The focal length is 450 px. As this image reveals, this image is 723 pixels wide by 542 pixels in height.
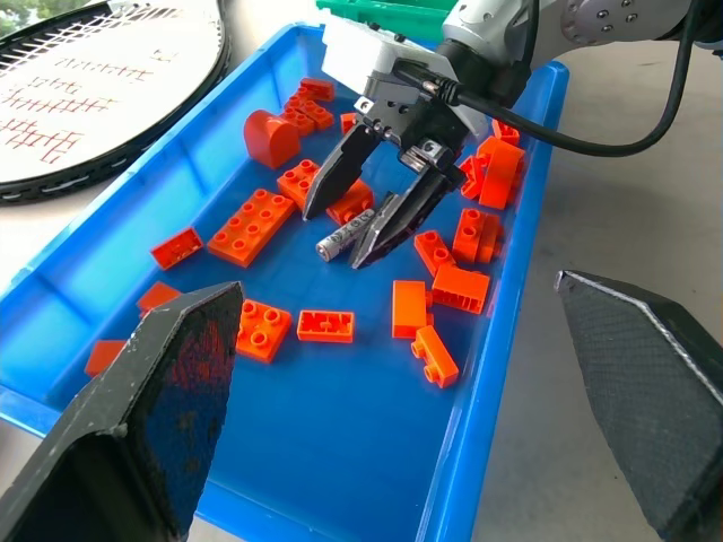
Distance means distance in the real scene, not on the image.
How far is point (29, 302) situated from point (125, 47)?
0.38 metres

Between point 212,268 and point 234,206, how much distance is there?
0.06 m

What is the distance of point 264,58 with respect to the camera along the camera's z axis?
1.115 ft

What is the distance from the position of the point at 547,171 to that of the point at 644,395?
20.9 cm

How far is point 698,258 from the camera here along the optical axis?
28.2 centimetres

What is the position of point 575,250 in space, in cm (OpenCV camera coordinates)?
(13.7, -1.7, 28.5)

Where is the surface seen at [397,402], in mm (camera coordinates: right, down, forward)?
(18, 63, 226)

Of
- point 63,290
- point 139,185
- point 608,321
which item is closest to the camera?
point 608,321

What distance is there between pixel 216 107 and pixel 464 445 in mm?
265

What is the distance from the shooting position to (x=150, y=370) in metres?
0.06

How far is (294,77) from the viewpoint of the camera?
0.38 m

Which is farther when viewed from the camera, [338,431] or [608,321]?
[338,431]

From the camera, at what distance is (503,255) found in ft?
0.79

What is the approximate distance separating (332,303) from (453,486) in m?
0.13

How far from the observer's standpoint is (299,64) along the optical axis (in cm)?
37.9

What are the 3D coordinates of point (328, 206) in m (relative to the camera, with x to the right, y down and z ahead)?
(-0.022, -0.046, 0.291)

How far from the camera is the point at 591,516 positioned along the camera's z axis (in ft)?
0.65

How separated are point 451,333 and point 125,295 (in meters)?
0.19

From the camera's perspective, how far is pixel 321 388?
231mm

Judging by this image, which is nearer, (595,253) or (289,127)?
(595,253)

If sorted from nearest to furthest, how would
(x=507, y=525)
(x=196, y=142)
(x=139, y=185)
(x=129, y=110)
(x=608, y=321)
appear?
(x=608, y=321), (x=507, y=525), (x=139, y=185), (x=196, y=142), (x=129, y=110)

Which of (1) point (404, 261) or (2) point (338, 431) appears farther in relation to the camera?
(1) point (404, 261)

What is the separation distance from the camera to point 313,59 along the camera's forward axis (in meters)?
0.38
